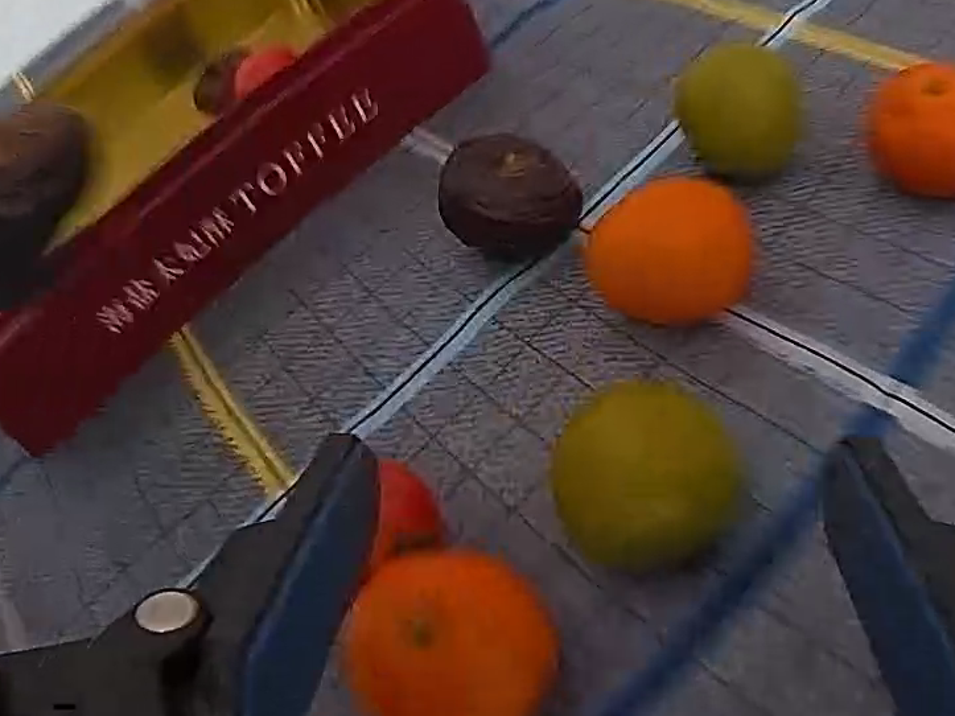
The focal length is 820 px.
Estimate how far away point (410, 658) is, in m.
0.125
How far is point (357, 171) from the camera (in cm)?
28.2
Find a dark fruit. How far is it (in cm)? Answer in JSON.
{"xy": [511, 200], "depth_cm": 21.3}
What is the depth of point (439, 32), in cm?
28.4
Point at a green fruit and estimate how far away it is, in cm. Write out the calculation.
Position in the image: (643, 468)
Opposite edges: (616, 384), (676, 565)
Span in pixels = sqrt((676 - 616)^2 + (565 - 384)^2) = 191 px
True span ≈ 3.6 cm
Distance from the camera = focal length * true span / span in pixels = 820 * 3.6 / 191 = 15.5 cm
